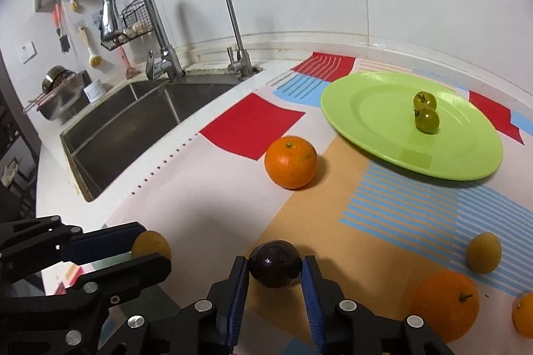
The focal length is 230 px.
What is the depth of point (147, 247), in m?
0.109
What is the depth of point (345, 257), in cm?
13.4
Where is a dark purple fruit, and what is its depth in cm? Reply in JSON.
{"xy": [275, 268], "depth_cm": 11.1}
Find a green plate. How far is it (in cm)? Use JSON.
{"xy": [383, 143], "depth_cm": 17.8}
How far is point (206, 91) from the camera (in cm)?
40.9
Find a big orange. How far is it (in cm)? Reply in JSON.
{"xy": [291, 162], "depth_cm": 15.6}
